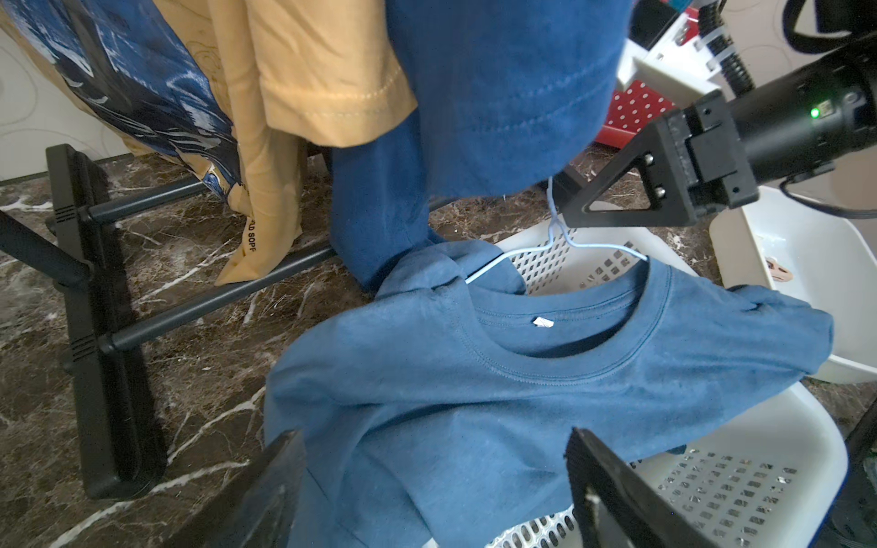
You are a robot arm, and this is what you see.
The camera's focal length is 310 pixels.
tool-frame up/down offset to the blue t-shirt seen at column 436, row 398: 0.08 m down.
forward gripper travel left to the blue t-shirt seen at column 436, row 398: 0.09 m.
